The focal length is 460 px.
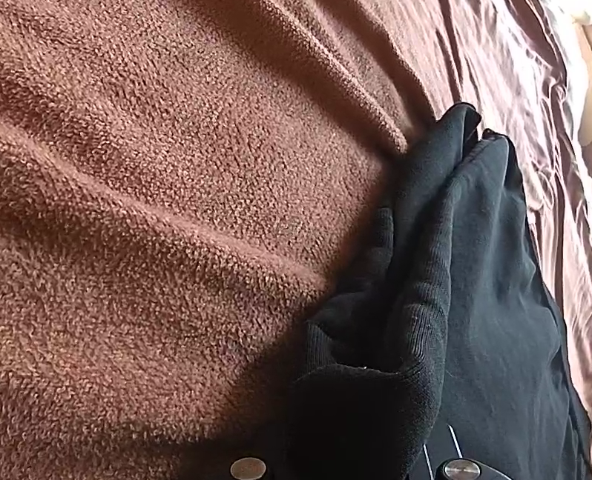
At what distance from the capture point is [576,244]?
62.6 centimetres

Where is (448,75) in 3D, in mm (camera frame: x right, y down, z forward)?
(121, -136, 339)

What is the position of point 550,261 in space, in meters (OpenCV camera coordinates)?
(0.323, 0.025, 0.518)

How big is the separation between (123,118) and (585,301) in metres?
0.736

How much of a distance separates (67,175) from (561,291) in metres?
0.580

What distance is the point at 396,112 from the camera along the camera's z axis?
22.5 cm

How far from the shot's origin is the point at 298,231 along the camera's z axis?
0.142 m

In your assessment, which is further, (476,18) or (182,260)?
(476,18)

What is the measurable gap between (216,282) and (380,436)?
0.052 meters

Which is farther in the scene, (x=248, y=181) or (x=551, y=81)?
(x=551, y=81)

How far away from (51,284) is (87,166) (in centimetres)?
2.6

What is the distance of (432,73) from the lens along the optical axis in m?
0.304

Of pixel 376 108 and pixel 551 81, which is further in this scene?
pixel 551 81

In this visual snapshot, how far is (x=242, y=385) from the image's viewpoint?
11.0cm

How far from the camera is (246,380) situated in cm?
11.1

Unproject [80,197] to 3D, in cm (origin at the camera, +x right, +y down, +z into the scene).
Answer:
(-4.3, -0.9, 8.3)

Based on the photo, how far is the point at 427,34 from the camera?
0.328 m

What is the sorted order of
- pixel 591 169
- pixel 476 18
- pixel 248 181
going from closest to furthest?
1. pixel 248 181
2. pixel 476 18
3. pixel 591 169

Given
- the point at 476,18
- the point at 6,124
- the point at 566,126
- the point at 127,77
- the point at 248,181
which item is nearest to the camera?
the point at 6,124

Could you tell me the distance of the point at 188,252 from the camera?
10.3cm

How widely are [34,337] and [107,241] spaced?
25 millimetres

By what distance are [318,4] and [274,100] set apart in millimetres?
83

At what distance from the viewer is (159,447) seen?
0.281 feet
